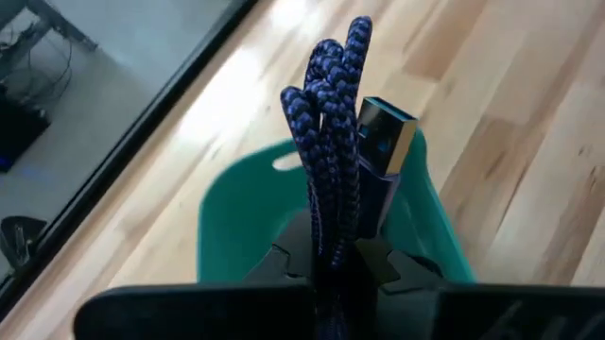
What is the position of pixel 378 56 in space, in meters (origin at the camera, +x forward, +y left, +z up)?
(0.309, -0.075, 0.118)

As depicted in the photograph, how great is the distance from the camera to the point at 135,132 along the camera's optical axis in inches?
14.39

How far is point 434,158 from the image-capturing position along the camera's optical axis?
0.802ft

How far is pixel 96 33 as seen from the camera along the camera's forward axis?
7.005ft

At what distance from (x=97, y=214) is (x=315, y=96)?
0.37 metres

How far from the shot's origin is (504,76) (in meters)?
0.25

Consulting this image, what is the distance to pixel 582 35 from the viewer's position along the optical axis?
0.25 m

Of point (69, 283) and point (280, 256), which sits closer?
point (280, 256)

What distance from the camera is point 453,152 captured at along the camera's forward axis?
241 mm

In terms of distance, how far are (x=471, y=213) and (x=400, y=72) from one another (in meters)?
0.15

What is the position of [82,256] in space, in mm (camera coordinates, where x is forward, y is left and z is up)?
(323, 237, -90)

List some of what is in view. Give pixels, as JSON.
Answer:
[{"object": "blue-tipped plug", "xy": [383, 142]}, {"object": "bunched strands", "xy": [333, 231]}]

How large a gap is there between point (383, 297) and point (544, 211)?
0.21 m

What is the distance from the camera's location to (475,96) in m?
0.26

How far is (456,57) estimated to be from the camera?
0.28m

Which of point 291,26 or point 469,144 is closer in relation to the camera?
point 469,144

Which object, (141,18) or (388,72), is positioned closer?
(388,72)

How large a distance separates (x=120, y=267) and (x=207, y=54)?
0.27m
